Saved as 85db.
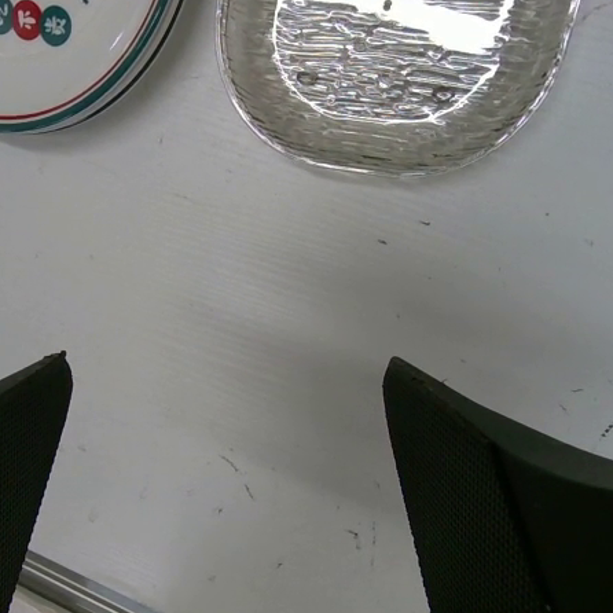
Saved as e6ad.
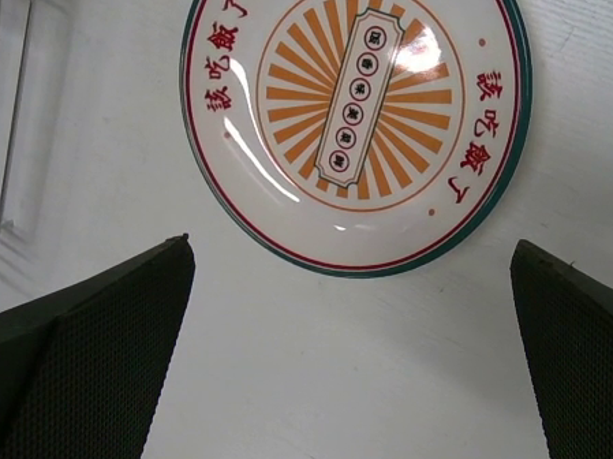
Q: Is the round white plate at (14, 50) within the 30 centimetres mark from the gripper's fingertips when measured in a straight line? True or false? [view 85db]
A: True
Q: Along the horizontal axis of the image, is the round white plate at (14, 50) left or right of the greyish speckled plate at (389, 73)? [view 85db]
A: Left
